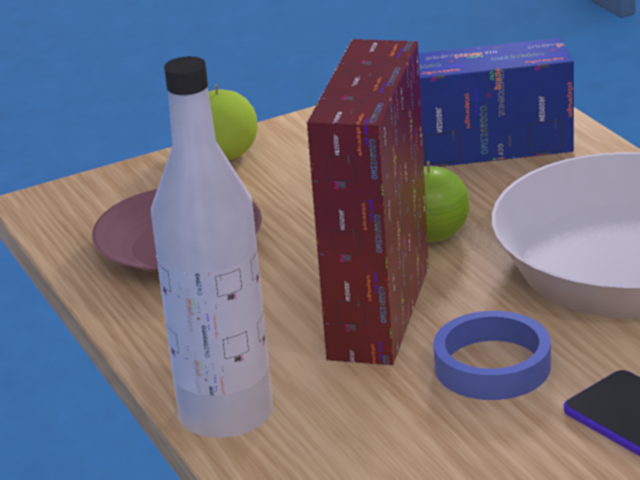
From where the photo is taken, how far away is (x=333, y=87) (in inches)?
56.10

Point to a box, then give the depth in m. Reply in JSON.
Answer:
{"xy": [496, 102], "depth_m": 1.738}

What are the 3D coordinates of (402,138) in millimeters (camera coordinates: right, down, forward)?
(67, -82, 1453)

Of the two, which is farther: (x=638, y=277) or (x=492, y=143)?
(x=492, y=143)

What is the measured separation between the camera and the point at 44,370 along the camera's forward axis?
2904mm

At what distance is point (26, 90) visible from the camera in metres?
3.85

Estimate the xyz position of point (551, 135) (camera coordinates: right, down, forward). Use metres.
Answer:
(0.227, -0.102, 1.762)

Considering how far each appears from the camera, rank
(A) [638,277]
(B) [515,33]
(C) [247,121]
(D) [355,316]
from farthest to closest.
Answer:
(B) [515,33], (C) [247,121], (A) [638,277], (D) [355,316]

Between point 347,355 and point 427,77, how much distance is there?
1.169 ft

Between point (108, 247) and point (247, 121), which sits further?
point (247, 121)

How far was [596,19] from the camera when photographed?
156.11 inches

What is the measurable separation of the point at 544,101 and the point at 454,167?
0.356 ft

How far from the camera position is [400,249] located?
4.828 ft

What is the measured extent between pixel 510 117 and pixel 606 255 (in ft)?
0.71

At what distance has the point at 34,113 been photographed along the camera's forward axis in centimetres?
375.0

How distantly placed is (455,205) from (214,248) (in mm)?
351

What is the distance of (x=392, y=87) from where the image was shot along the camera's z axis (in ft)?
4.65

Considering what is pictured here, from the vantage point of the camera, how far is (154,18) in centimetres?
414.9
